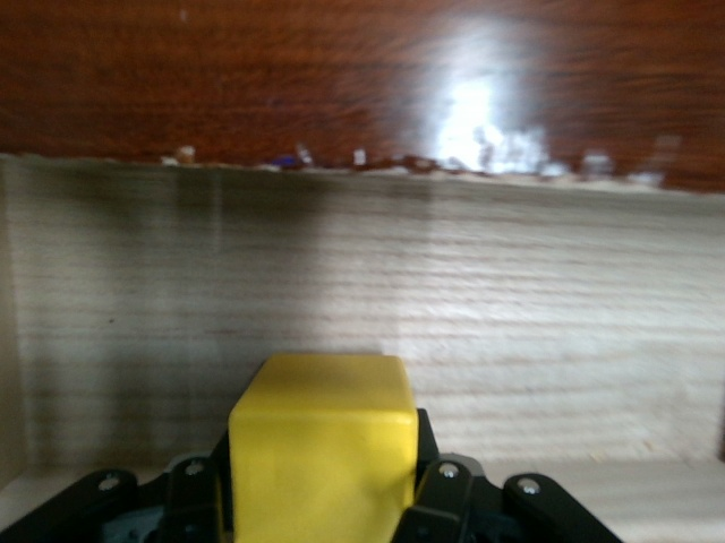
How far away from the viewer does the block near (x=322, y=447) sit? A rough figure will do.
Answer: 0.12 metres or so.
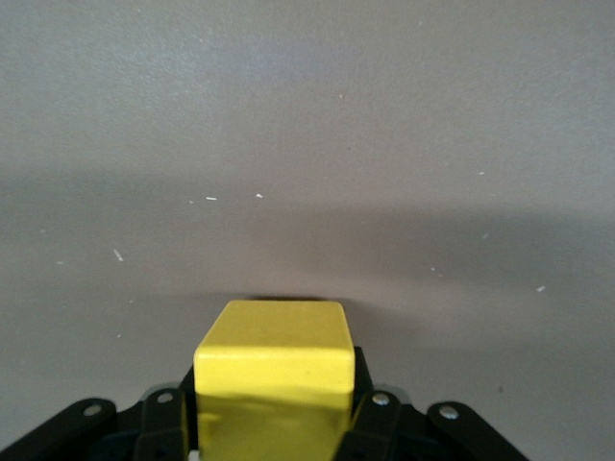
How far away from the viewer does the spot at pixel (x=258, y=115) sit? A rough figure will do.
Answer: 0.16 metres or so.
